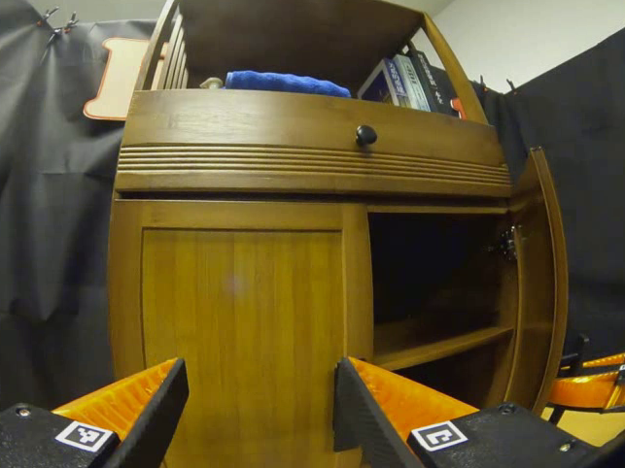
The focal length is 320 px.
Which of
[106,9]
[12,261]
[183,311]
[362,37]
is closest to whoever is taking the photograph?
[183,311]

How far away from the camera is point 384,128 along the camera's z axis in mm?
373

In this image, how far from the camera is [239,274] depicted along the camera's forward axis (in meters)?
0.297

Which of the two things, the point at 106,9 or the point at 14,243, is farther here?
the point at 106,9

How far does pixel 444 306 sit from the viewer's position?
56.9 cm

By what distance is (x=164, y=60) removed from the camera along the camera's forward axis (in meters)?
0.433

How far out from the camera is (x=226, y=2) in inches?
18.36

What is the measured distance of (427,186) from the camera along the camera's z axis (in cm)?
36.7

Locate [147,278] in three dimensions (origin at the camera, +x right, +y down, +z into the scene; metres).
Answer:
(-0.157, 0.051, 0.267)

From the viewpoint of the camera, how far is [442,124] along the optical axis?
406mm

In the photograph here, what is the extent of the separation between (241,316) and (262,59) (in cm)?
71.5

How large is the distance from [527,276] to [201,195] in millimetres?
467

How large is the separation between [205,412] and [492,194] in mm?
481

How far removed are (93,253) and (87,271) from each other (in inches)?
1.86

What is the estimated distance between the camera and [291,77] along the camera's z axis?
15.20 inches

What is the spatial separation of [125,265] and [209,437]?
231 mm

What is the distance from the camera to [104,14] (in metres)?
0.866

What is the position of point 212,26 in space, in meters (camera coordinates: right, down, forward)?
(-0.208, -0.540, 0.534)

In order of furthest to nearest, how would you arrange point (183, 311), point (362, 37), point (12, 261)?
point (362, 37), point (12, 261), point (183, 311)

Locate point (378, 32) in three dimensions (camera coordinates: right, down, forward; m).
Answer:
(0.186, -0.548, 0.598)

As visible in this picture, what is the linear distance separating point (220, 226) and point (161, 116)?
0.533 feet

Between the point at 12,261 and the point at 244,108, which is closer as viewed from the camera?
the point at 244,108

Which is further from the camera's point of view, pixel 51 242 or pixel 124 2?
pixel 124 2
